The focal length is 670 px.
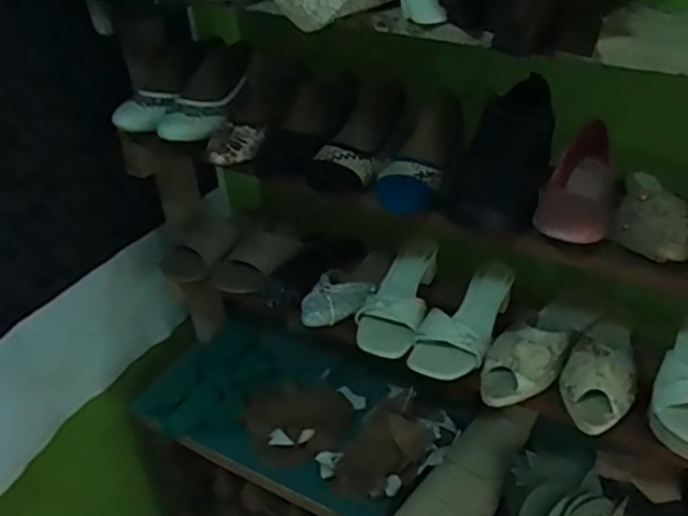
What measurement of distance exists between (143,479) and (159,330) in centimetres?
29.5

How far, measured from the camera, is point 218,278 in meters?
1.062

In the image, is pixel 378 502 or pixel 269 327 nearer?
pixel 378 502

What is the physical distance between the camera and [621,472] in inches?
40.10

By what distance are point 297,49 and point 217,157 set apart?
0.658 ft

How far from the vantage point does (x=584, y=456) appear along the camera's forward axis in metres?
1.068

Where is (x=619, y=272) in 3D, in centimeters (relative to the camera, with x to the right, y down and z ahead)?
(28.7, 1.5, 68.7)

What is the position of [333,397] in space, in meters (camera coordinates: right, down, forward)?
(-0.018, 0.246, 1.178)

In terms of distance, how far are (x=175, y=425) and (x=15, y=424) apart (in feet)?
0.797

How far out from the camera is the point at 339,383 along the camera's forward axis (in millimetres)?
1185

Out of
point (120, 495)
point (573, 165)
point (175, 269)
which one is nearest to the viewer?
point (573, 165)

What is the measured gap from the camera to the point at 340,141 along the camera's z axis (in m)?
0.806

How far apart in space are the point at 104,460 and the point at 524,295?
78.6cm

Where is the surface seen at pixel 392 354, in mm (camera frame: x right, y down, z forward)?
(67, 132, 916)

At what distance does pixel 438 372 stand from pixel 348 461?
0.255 meters

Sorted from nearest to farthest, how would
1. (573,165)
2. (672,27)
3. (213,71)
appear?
1. (672,27)
2. (573,165)
3. (213,71)

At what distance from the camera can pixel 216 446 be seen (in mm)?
1129

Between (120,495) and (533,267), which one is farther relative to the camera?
(120,495)

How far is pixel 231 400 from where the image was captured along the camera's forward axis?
1138mm

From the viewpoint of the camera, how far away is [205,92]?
93.0 centimetres

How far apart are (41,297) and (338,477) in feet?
1.729

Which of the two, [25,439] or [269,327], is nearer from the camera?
[25,439]

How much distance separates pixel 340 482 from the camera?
1.026m
